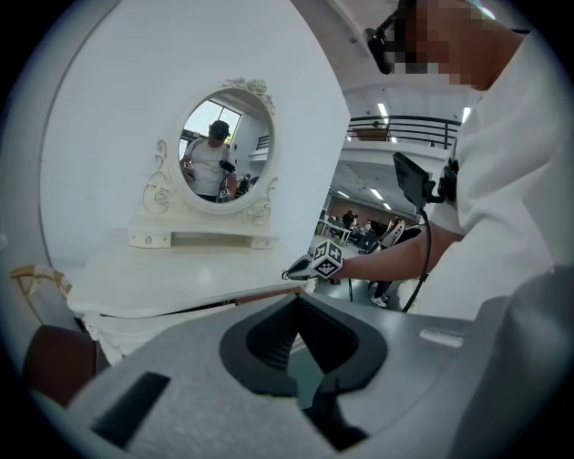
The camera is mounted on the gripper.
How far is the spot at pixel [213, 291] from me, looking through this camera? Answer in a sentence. The scene depth at the spot at pixel [213, 291] is 400 millimetres.
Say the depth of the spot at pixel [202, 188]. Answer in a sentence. The z-distance from the camera to the spot at pixel [202, 188] is 645 millimetres.
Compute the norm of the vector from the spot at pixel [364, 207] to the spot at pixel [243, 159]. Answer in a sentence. Taking depth into account, the spot at pixel [364, 207] and the spot at pixel [243, 159] are 5643 millimetres apart.
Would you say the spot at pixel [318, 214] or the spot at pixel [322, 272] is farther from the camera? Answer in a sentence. Between the spot at pixel [318, 214] and the spot at pixel [322, 272], the more distant from the lens is the spot at pixel [318, 214].
